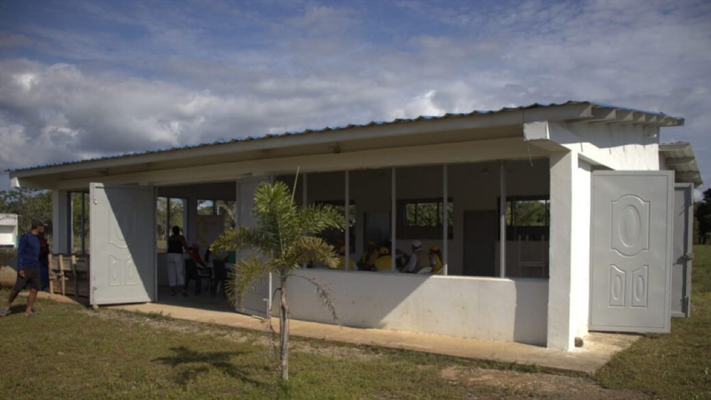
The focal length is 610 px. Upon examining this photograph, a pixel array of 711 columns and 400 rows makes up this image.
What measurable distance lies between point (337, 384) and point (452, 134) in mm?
3333

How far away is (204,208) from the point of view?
27.2 meters

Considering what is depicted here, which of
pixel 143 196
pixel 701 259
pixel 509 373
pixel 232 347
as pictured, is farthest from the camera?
pixel 701 259

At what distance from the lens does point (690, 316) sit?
952cm

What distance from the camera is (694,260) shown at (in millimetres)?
21016

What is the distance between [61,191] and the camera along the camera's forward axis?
1419cm

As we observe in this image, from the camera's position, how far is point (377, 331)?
8.32m

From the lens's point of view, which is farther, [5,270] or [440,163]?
[5,270]

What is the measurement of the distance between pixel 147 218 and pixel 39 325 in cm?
321

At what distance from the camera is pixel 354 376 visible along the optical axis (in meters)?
6.05

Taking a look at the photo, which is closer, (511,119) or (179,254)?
(511,119)

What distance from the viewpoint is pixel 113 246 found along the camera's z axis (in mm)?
11281

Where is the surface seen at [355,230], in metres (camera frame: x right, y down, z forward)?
(0.01, 0.65, 12.95)

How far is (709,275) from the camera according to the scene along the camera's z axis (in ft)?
52.5

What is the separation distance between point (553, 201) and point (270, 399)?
3888 mm

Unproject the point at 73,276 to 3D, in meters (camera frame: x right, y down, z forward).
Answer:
(-5.59, 1.51, 12.17)

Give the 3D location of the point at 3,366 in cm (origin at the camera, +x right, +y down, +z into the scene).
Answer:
(-380, 179, 662)

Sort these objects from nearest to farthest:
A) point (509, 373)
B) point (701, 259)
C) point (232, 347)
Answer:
point (509, 373), point (232, 347), point (701, 259)

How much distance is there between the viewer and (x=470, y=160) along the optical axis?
7.73 m

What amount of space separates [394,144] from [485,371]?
327 cm

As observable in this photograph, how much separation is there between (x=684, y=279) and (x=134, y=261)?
9374 mm

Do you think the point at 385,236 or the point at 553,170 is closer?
the point at 553,170

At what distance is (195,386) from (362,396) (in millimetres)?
1604
